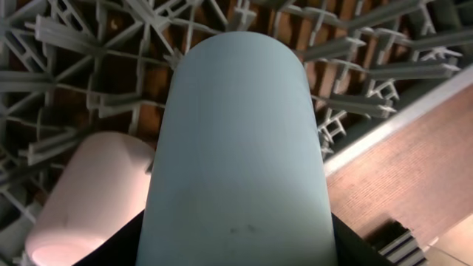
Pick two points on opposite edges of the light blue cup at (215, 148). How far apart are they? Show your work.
Actual span ~ 5.8 cm
Endpoints: (157, 148), (320, 148)
Span in pixels = 320 - 157 = 163 px
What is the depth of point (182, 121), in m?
0.081
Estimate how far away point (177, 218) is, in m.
0.065
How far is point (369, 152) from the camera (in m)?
0.280
